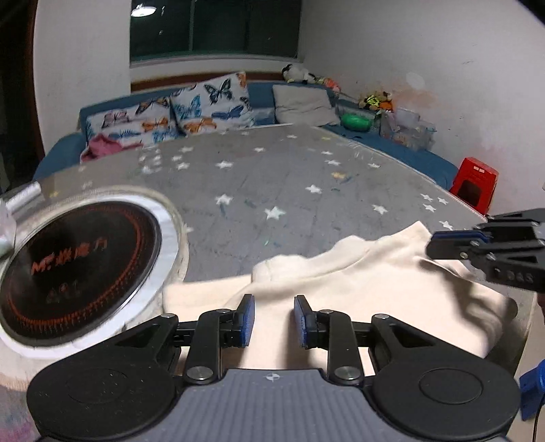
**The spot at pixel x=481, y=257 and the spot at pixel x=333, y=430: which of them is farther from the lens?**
the spot at pixel x=481, y=257

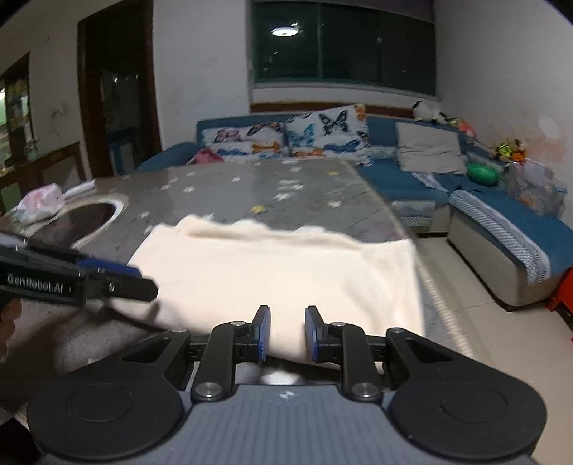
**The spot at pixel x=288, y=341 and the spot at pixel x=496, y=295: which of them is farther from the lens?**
the spot at pixel x=496, y=295

